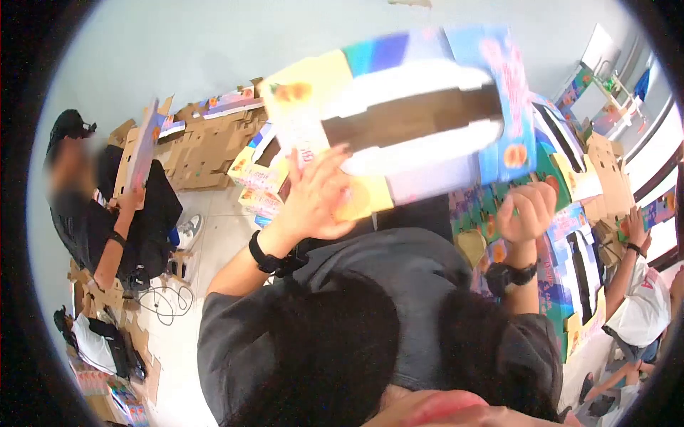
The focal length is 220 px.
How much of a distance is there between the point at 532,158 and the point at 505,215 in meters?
0.149

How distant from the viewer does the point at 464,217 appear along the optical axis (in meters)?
0.864

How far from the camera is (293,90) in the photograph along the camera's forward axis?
0.837 feet

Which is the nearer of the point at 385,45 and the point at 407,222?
the point at 385,45

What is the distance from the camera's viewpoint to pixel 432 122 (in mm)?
350

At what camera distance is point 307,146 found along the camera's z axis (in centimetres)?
29.4

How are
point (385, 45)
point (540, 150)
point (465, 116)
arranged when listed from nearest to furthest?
point (385, 45)
point (465, 116)
point (540, 150)

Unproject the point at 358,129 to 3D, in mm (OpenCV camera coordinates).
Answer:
(-1, -142, 360)

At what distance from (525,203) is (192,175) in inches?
60.77

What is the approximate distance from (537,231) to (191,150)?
1.761m

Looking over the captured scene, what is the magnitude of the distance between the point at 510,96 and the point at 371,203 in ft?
0.903

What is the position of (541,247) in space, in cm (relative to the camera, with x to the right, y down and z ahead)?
(45.2, 9.0, 39.6)

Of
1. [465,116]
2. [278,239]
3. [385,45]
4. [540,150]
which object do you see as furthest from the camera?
[540,150]

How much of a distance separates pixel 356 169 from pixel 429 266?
0.782 ft

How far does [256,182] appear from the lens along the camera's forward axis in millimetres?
668

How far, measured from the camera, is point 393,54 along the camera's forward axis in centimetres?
23.0

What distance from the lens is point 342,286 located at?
296 millimetres

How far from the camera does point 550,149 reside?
1.234 feet

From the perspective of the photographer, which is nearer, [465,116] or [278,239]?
[278,239]

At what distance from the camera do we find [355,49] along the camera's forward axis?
227 millimetres

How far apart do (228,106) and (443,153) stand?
1568mm

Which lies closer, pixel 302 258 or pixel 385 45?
pixel 385 45

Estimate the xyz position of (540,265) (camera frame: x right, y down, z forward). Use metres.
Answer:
(0.457, 0.138, 0.398)
